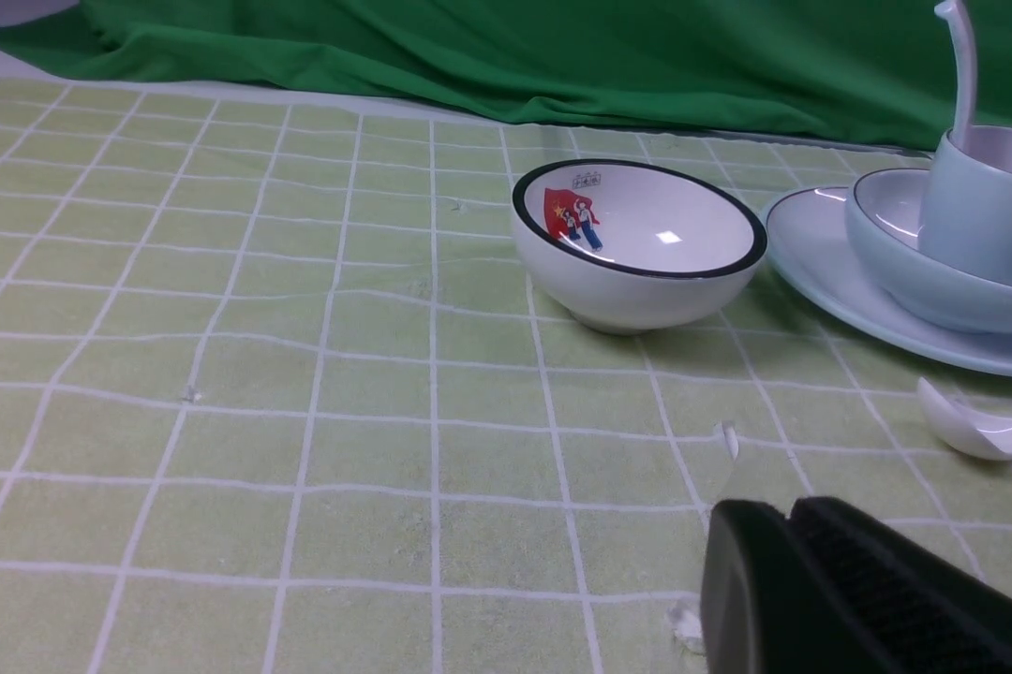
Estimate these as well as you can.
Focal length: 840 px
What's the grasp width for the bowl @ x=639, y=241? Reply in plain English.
Approximately 11 centimeters.
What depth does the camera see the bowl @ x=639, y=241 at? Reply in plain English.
Its depth is about 42 centimeters.
